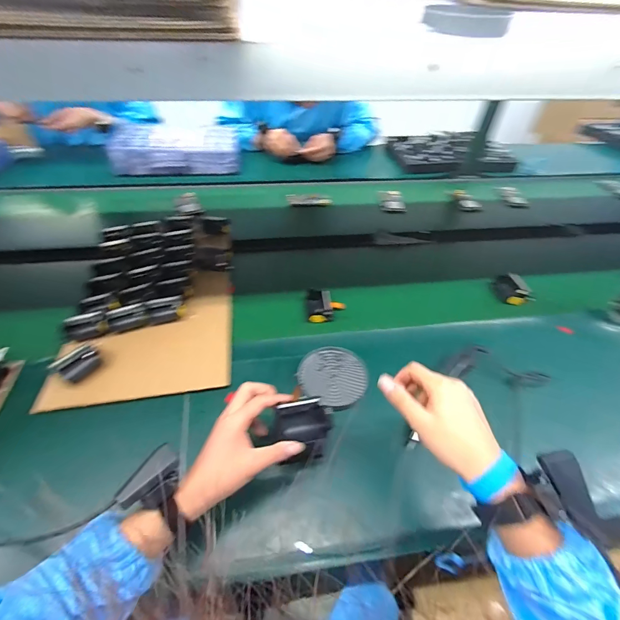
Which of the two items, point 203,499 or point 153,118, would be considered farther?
point 153,118

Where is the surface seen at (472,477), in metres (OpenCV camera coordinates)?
(0.165, 0.170, 0.333)

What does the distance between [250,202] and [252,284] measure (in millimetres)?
239

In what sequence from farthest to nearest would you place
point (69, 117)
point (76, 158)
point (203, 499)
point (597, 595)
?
point (76, 158) → point (69, 117) → point (203, 499) → point (597, 595)

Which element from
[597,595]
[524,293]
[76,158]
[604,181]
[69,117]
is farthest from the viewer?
[76,158]

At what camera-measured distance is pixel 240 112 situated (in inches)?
48.14

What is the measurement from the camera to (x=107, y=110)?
1178mm

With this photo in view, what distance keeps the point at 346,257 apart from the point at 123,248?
23.79 inches

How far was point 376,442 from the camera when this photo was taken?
0.517 meters

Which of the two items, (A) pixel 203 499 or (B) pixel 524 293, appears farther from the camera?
(B) pixel 524 293

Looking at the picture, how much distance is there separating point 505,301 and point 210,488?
70.1cm

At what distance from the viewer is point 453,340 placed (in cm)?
57.8

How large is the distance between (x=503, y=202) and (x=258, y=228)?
80.4 cm

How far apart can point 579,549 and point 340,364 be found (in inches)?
14.62

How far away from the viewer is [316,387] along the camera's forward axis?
0.560 meters

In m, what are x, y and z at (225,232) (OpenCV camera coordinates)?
(-0.224, -0.205, 0.869)

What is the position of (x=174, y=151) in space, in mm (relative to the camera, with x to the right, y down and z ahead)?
(-437, -515, 1063)

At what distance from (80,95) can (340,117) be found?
0.931 m

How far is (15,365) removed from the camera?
0.584 meters

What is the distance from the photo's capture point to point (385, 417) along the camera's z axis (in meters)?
0.534

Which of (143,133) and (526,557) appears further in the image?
(143,133)

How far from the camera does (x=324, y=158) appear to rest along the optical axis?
1.219m

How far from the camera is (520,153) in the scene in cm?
121.9
